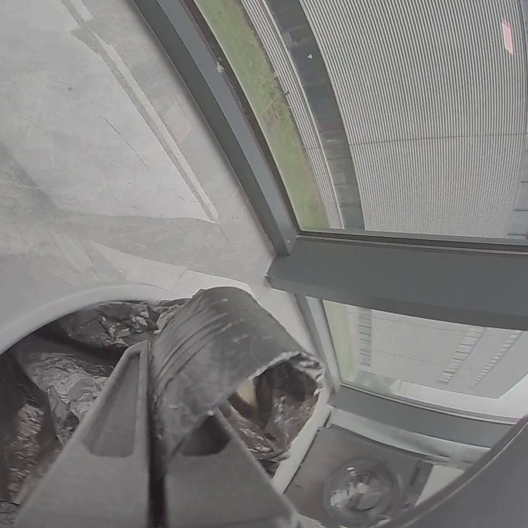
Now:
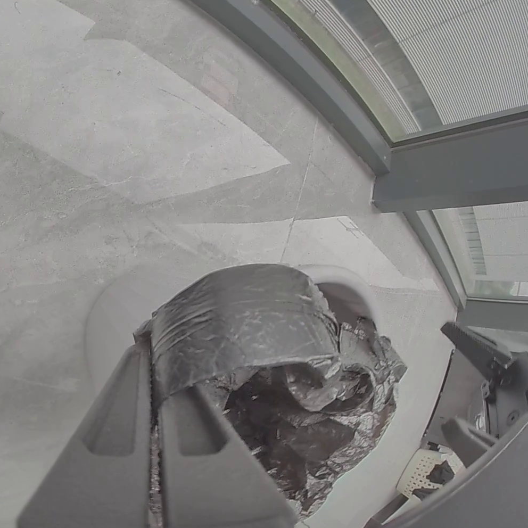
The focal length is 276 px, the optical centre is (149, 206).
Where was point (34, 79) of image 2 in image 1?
out of view
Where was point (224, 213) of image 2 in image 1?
[121, 246]
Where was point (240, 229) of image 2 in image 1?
[131, 264]
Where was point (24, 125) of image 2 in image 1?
out of view
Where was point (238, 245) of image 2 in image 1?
[124, 278]
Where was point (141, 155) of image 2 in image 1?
[61, 169]
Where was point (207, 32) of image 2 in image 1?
[166, 80]
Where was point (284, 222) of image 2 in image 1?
[175, 270]
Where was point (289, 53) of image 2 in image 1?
[232, 124]
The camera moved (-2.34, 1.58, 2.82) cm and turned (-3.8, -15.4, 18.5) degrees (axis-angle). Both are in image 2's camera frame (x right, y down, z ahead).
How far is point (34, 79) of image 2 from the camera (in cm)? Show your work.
In image 1: out of view, so can't triangulate
Depth ≈ 30.1 cm
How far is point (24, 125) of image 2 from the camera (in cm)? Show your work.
In image 1: out of view, so can't triangulate
Depth ≈ 29.7 cm
